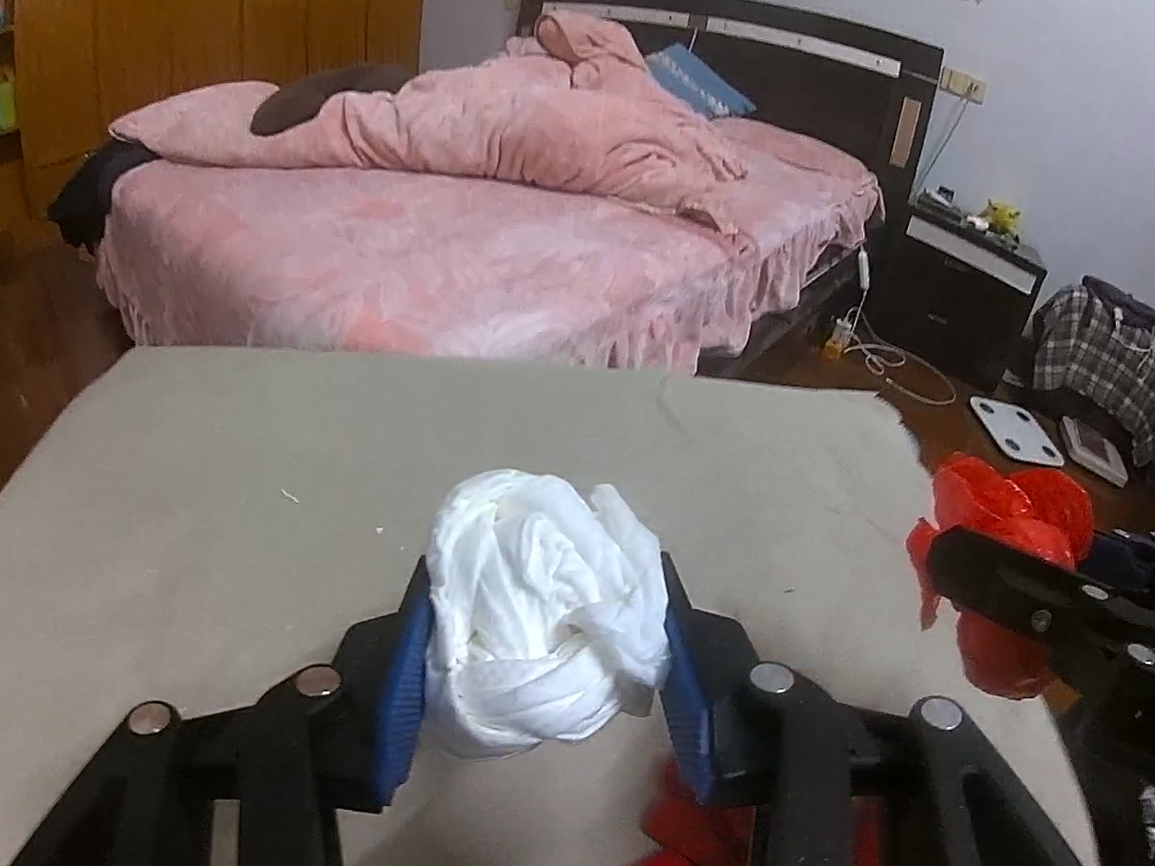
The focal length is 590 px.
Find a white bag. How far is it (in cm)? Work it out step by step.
Pixel: (545, 587)
Edges: (435, 613), (664, 616)
Apparent span = √((664 − 435)² + (616 − 613)²) = 229 px
Real span ≈ 4.1 cm
Distance = focal length × real span / apparent span = 590 × 4.1 / 229 = 10.6 cm
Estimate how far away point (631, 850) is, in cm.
15.3
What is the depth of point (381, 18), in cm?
265.4
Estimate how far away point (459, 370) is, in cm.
37.0
